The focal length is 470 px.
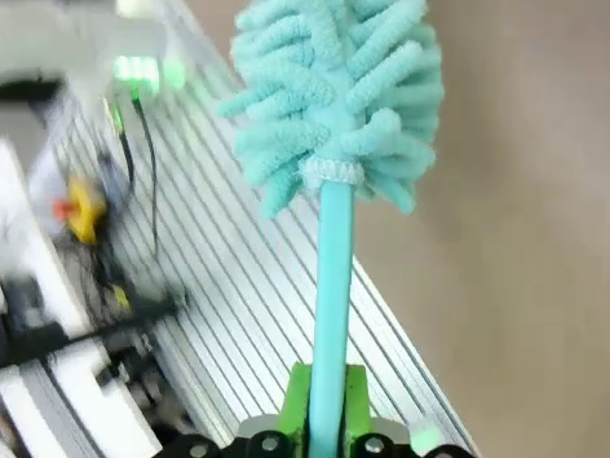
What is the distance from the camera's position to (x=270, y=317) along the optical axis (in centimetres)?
62.4

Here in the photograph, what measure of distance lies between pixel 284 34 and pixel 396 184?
53 mm

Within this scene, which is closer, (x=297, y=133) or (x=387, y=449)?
(x=387, y=449)

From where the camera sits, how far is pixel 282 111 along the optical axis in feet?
0.412

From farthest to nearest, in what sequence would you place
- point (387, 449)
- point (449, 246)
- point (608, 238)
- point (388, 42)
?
point (449, 246)
point (608, 238)
point (388, 42)
point (387, 449)

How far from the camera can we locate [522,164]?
34.5 cm

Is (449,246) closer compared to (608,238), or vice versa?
(608,238)

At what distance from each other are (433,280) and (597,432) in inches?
8.14

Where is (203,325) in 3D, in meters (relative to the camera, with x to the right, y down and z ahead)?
(-0.154, 0.145, 0.693)

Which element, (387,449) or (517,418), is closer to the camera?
(387,449)

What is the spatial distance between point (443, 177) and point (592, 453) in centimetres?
28.2

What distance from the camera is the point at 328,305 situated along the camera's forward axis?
0.119 meters

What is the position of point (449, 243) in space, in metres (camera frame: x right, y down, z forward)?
(0.123, 0.012, 0.391)

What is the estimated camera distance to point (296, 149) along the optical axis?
0.126 metres

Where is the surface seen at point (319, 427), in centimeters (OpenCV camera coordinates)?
(0.4, 5.1, 11.3)

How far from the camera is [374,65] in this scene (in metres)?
0.122

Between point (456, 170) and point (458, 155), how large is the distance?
0.012 m

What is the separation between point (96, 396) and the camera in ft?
2.385

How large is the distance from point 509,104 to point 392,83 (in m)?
0.269

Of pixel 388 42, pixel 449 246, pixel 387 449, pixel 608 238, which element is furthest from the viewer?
pixel 449 246

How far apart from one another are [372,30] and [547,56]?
0.885 ft

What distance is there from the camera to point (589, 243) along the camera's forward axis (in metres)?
0.322

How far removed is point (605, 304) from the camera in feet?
1.048
